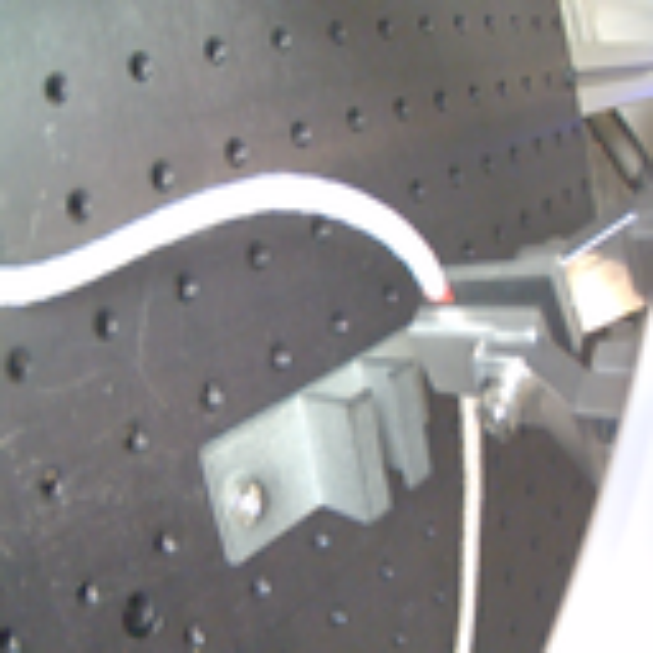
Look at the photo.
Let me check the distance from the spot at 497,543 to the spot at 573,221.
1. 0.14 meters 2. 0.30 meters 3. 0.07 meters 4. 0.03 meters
1
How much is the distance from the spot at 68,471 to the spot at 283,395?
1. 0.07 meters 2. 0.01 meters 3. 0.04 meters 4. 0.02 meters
1
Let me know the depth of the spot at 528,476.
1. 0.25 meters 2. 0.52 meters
1
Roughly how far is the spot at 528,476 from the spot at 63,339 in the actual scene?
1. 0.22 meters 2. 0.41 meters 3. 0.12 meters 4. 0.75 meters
1
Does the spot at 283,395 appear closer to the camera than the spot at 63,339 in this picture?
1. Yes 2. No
2
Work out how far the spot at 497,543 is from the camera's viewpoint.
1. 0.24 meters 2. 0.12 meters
1
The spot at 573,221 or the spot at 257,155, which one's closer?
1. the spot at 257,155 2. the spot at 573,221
1
